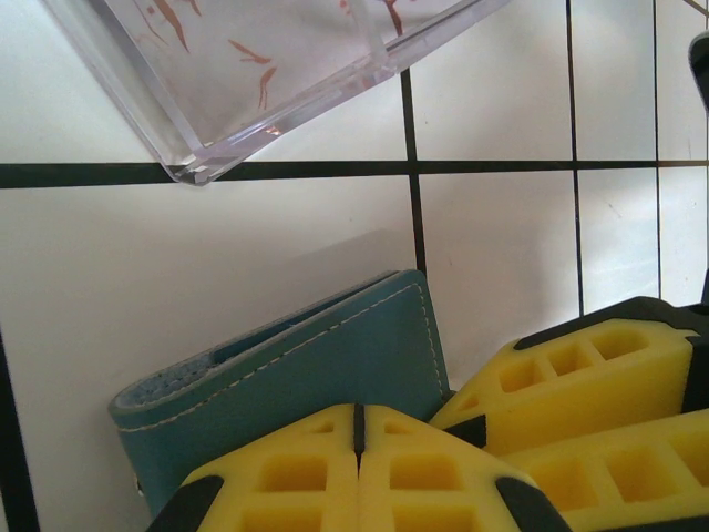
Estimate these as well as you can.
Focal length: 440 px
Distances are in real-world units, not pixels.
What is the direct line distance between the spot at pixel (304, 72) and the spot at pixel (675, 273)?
12 inches
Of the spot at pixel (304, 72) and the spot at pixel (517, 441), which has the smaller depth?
the spot at pixel (304, 72)
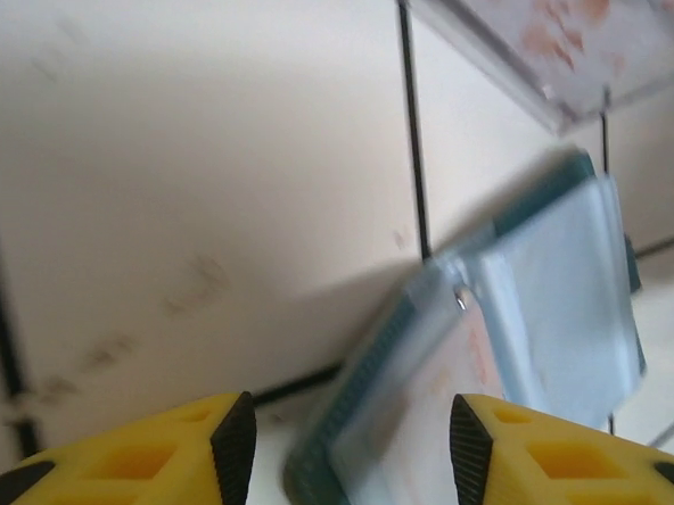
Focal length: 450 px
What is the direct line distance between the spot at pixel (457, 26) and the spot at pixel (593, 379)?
5 inches
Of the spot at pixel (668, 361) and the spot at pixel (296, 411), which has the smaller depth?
the spot at pixel (296, 411)
